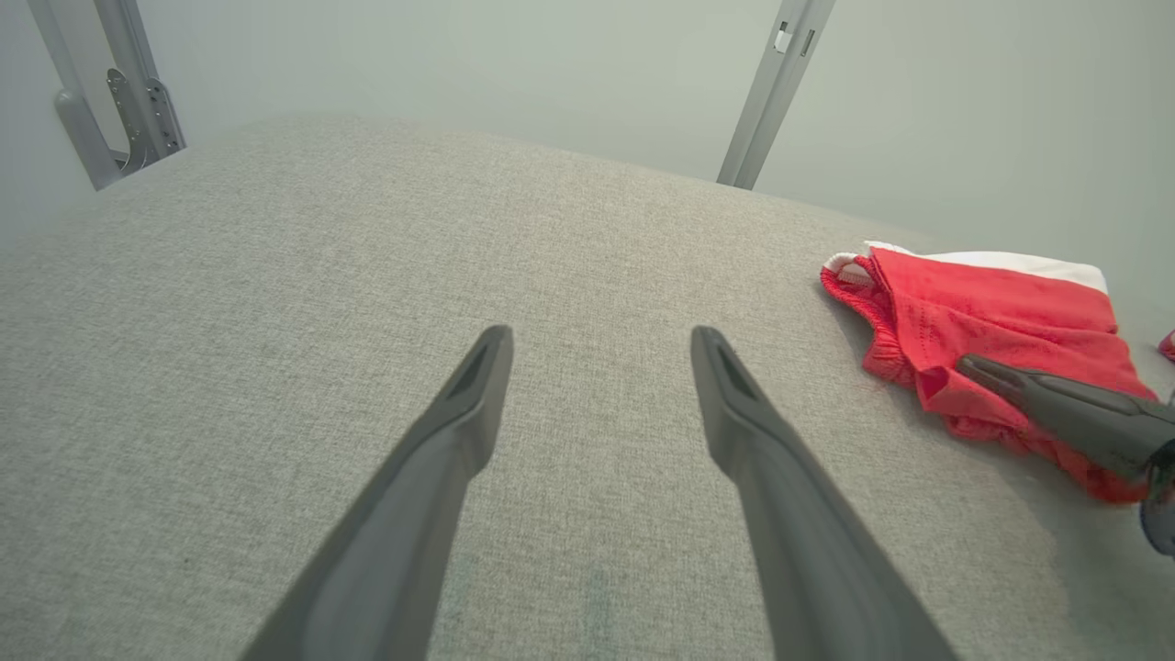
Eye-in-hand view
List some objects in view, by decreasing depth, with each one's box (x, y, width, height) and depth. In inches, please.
- metal frame post: [28, 0, 157, 189]; 29.4 in
- metal frame post: [717, 0, 117, 190]; 24.5 in
- red folded cloth: [822, 243, 334, 259]; 9.3 in

